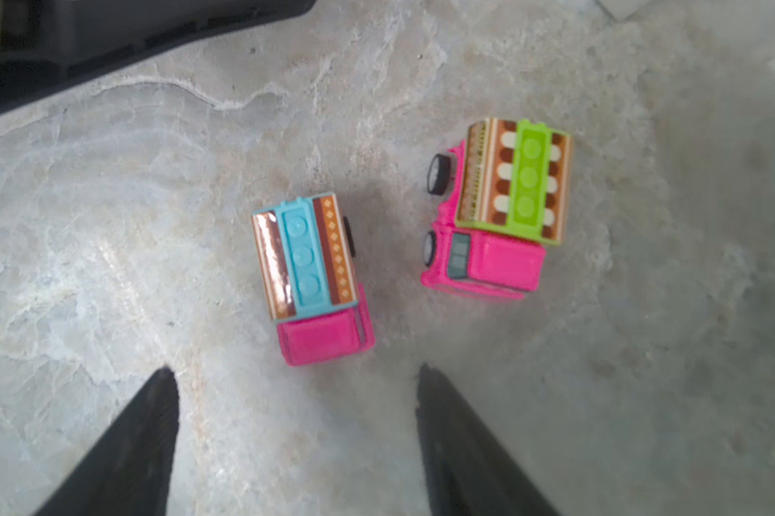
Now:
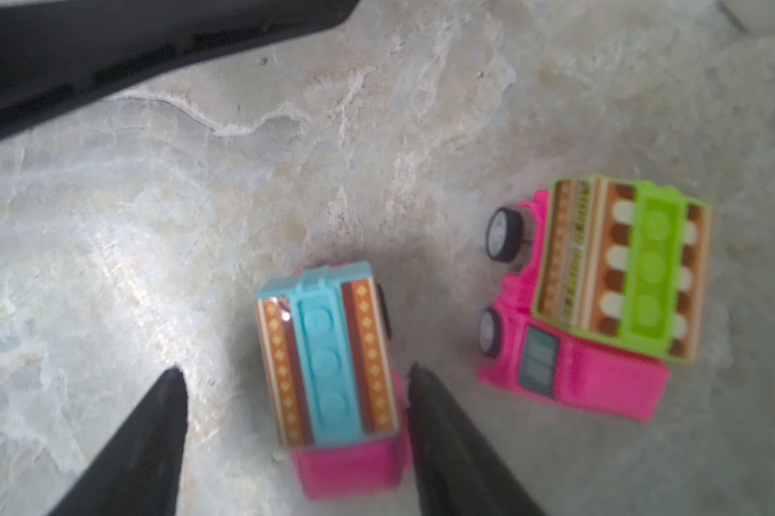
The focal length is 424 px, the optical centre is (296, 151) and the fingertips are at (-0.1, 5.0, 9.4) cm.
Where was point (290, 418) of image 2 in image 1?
[278, 297]
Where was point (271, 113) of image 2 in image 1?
[259, 90]
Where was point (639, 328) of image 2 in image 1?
[520, 218]
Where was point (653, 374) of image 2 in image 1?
[533, 252]
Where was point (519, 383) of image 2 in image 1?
[447, 275]
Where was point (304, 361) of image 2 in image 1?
[287, 255]
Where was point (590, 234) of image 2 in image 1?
[486, 157]
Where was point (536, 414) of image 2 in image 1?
[470, 312]
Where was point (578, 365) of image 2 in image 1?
[482, 249]
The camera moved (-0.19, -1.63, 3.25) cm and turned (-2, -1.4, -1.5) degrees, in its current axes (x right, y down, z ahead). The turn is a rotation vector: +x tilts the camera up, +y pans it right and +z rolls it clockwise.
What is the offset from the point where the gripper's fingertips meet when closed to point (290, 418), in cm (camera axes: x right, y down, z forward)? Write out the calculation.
Same point in image 1: (278, 297)
Lens distortion: small
With the camera's turn undone = (278, 297) rotated by (2, 1.4, 1.5) degrees = (285, 280)
Disparity in y = 280 - 418 = -138 px
Pixels from centre = 280 - 151 = 129 px
Depth = (focal length * move down - pixels from centre * move ahead) / disparity = (424 * (-1.63) - 129 * 3.25) / (-138) = (-691.12 - 419.25) / (-138) = -1110.37 / (-138) = 8.0 cm
Right of the camera: about -0.1 cm
Down from the camera: about 4.8 cm
From the fingertips = (right, down, depth) - fingertips = (-0.1, 4.8, 8.0) - (-0.1, 5.0, 9.4) = (0.0, -0.2, -1.4) cm
Between the fingers? yes
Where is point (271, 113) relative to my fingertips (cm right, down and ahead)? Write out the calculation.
Same point in image 1: (259, 90)
Lens distortion: small
With the camera's turn undone = (259, 90) rotated by (2, 1.4, 1.5) degrees = (271, 74)
Disparity in y = 74 - 113 = -39 px
Pixels from centre = 74 - 151 = -77 px
Depth = (focal length * move down - pixels from centre * move ahead) / disparity = (424 * (-1.63) - (-77) * 3.25) / (-39) = (-691.12 - (-250.25)) / (-39) = -440.87 / (-39) = 11.3 cm
Right of the camera = (x - centre x) * depth / focal length = (271 - 296) * 11.3 / 424 = -0.7 cm
Down from the camera = (y - centre y) * depth / focal length = (113 - 151) * 11.3 / 424 = -1.0 cm
From the fingertips = (right, down, depth) - fingertips = (-0.7, -1.0, 11.3) - (-0.1, 5.0, 9.4) = (-0.6, -6.0, 1.9) cm
Between the fingers? no
